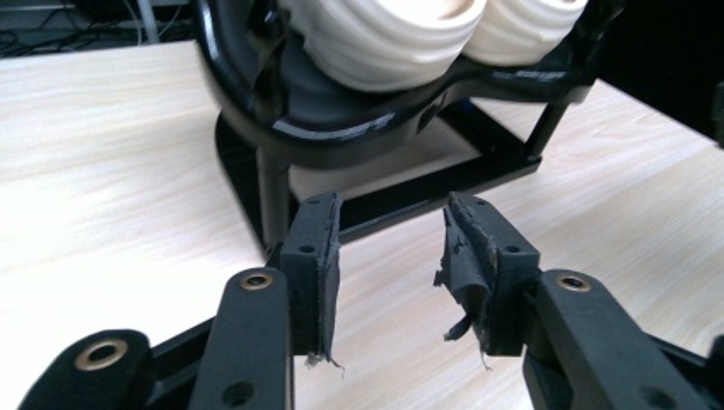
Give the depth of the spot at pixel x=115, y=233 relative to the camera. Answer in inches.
9.6 in.

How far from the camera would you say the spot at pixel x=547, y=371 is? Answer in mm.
68 mm.

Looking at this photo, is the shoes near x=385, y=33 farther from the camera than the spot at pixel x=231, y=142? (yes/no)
No.

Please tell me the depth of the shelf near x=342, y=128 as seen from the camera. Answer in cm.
17.5 cm.

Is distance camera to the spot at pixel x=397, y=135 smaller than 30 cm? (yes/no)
Yes.

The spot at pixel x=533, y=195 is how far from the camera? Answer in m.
0.326 m.

